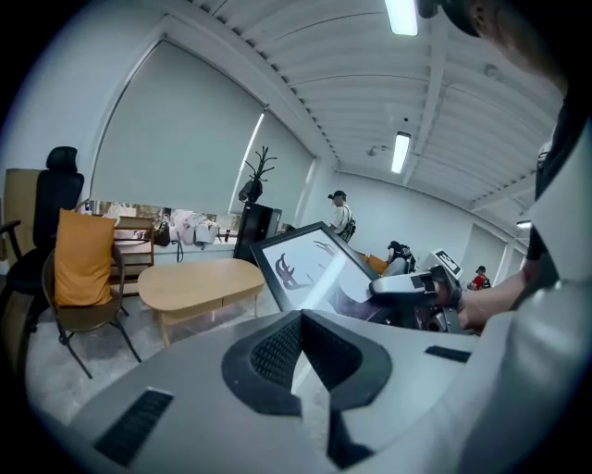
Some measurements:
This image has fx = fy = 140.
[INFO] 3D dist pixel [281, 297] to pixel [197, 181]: 1.90 m
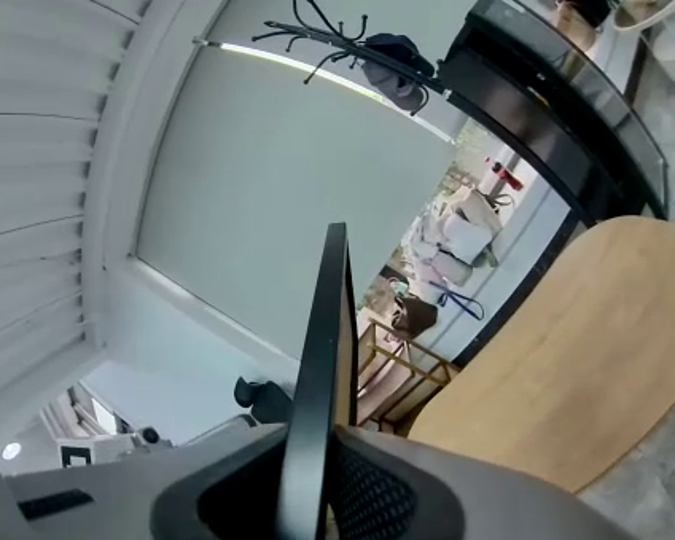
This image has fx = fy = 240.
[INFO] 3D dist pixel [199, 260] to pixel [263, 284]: 0.53 m
